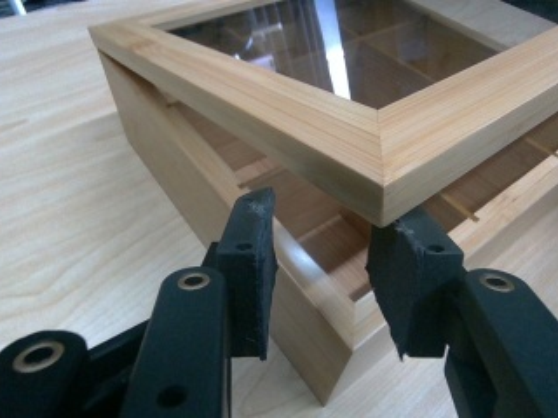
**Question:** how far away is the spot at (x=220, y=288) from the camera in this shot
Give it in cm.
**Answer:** 6.8

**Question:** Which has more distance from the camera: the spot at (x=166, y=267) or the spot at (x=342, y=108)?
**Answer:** spot at (x=166, y=267)

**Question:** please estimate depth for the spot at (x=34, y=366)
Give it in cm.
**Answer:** 5.5

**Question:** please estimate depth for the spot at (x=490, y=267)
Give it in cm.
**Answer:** 22.4

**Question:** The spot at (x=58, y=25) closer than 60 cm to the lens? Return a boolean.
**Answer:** true

